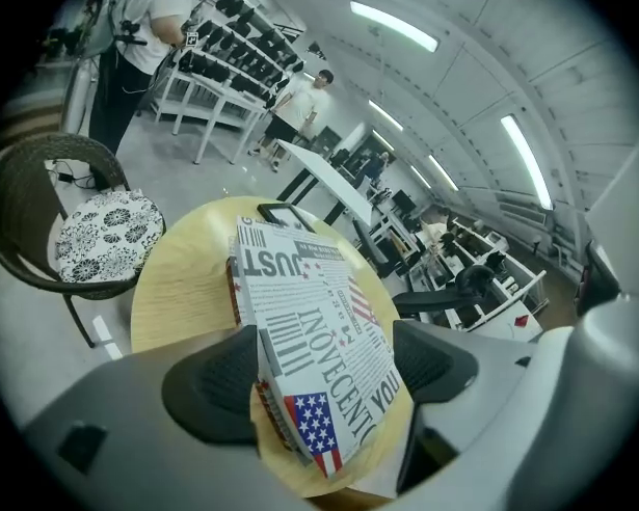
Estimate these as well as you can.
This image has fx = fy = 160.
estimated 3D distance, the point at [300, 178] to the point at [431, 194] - 229.5 inches
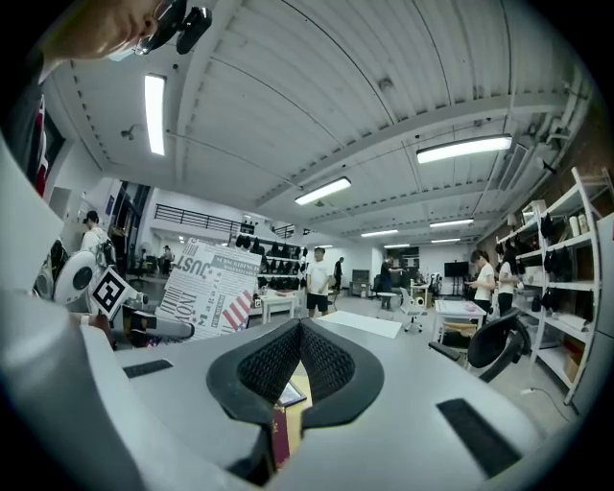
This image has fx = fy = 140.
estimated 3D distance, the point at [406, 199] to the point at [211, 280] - 151.4 inches
